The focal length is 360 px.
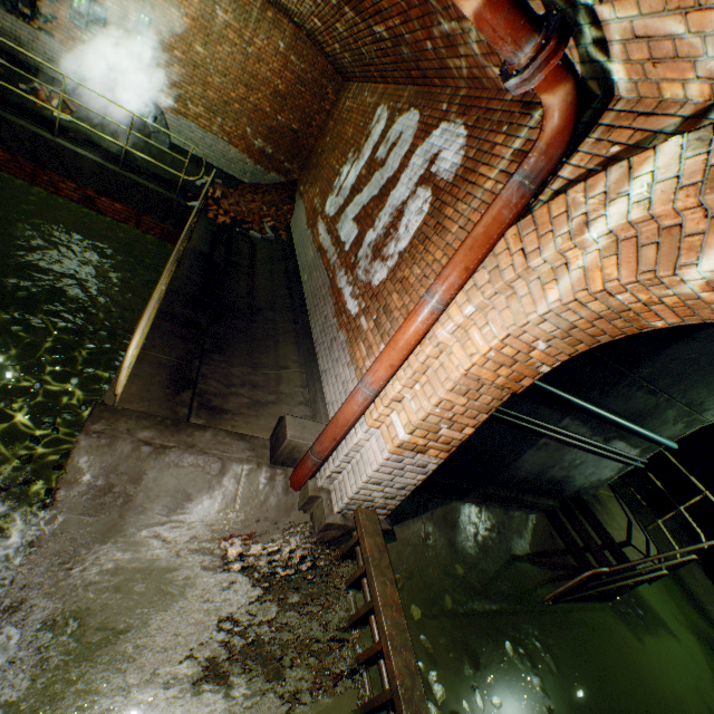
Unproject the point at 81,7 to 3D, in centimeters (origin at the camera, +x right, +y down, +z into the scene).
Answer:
(-623, -792, 809)

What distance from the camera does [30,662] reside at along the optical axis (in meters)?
2.48

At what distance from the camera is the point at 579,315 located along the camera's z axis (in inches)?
93.4

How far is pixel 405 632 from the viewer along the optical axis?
118 inches

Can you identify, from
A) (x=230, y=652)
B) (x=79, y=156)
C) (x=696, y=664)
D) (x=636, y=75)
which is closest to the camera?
(x=636, y=75)

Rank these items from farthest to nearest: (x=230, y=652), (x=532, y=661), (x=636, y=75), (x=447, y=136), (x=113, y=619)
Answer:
(x=532, y=661), (x=447, y=136), (x=230, y=652), (x=113, y=619), (x=636, y=75)

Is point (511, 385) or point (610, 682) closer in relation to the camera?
point (511, 385)

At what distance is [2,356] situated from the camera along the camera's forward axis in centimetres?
879

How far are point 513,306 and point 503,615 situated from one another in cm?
439

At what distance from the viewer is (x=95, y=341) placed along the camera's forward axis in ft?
33.4

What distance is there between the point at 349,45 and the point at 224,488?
25.7 ft

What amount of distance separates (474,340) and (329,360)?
2.50 meters

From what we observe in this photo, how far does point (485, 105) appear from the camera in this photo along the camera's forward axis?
12.0ft

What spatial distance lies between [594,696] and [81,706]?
5.58 meters

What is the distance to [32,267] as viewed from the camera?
9.21m

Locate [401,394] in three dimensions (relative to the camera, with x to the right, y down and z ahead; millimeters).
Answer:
(405, 343, 3279)

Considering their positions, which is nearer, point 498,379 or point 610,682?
point 498,379

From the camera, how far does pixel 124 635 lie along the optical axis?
8.86 feet

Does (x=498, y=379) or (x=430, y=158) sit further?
(x=430, y=158)

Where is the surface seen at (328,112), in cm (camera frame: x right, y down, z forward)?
(-83, -713, 1040)

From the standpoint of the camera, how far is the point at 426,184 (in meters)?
4.16

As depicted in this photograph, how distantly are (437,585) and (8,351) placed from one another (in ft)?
36.4

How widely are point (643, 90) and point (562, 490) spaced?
5939 millimetres
